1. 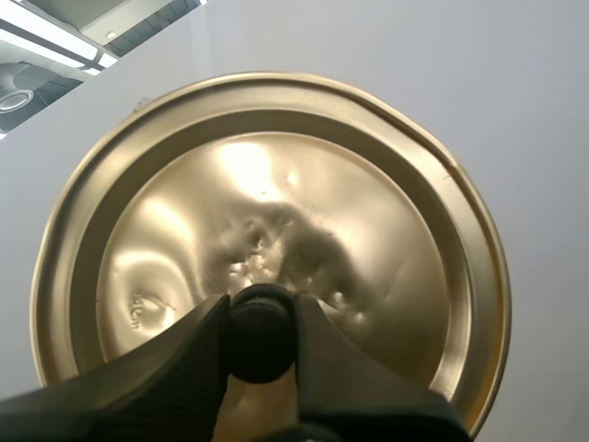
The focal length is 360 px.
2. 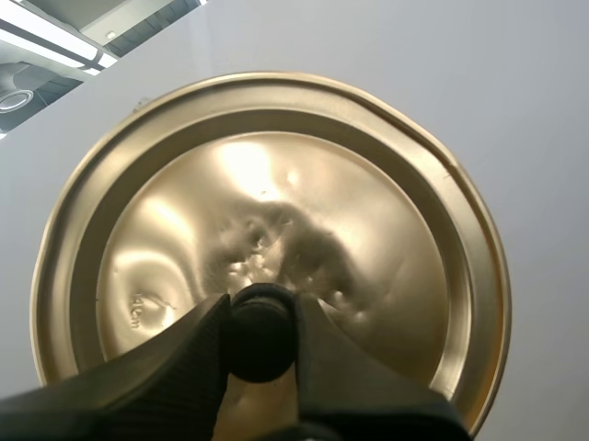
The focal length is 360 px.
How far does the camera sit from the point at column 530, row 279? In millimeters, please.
From where the picture was taken, the point at column 530, row 279 is about 330 millimetres away.
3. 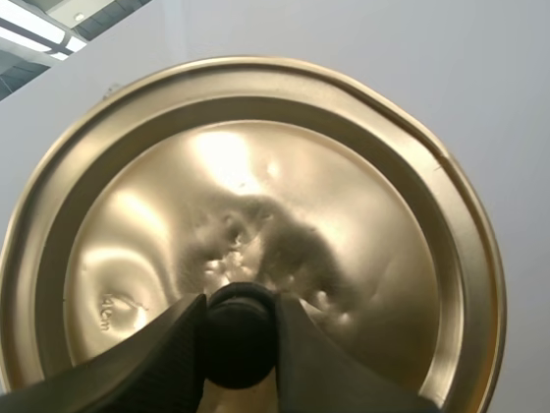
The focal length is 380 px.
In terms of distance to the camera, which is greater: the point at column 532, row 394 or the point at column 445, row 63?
Comparing how far the point at column 532, row 394 and the point at column 445, row 63 are from the camera, the farther is the point at column 532, row 394.
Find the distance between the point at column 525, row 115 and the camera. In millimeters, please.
The estimated depth of the point at column 525, row 115 from the camera is 321 millimetres.
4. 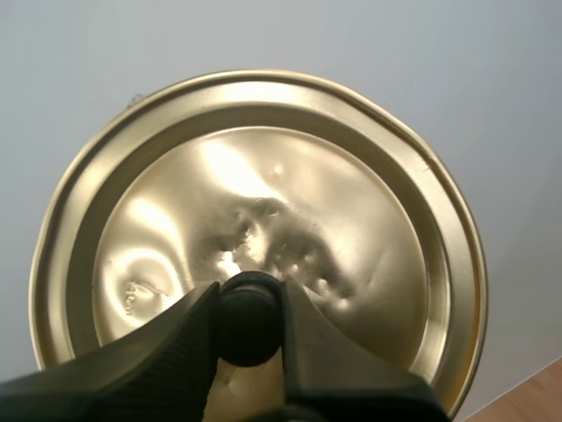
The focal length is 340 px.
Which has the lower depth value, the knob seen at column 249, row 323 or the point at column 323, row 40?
Of the two, the knob seen at column 249, row 323 and the point at column 323, row 40, the one nearest the camera is the knob seen at column 249, row 323.
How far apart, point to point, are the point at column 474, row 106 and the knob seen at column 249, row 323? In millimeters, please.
The straight-line distance between the point at column 474, row 106 and the knob seen at column 249, row 323 is 351 millimetres.
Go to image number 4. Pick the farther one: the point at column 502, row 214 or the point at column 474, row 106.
Of the pair the point at column 502, row 214 and the point at column 474, row 106, the one farther out is the point at column 502, row 214.
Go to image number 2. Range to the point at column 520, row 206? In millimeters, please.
Along the camera's viewing axis, the point at column 520, row 206 is 332 millimetres out.
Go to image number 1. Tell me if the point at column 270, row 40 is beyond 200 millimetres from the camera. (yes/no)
Yes
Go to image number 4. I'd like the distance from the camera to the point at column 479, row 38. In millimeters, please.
The point at column 479, row 38 is at a depth of 335 millimetres.
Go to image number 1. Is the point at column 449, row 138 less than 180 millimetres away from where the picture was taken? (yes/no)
No
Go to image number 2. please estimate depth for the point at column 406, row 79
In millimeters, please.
The point at column 406, row 79 is at a depth of 321 millimetres.
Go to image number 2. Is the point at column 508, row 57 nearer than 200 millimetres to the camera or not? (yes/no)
No
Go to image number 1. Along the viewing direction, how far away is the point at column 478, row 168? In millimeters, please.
The z-distance from the camera to the point at column 478, row 168 is 330 millimetres.
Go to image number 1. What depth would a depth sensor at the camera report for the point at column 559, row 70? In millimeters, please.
The range from the camera to the point at column 559, row 70 is 317 millimetres.
